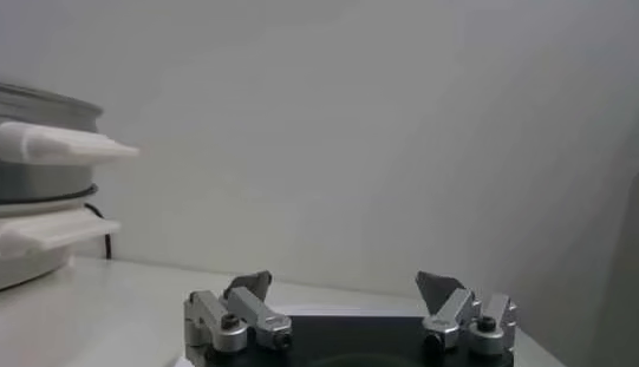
### At what distance from the camera does the point at (26,123) appear?
0.250 m

### Give an estimate of the distance between the point at (128,139) and the point at (137,102).
0.061 m

### is the point at (137,102) closer than 0.5 m to the camera
(Y/N)
N

### I'd like the distance from the camera to the point at (471,263).
0.635 m

### depth of the point at (155,38)
0.603 m

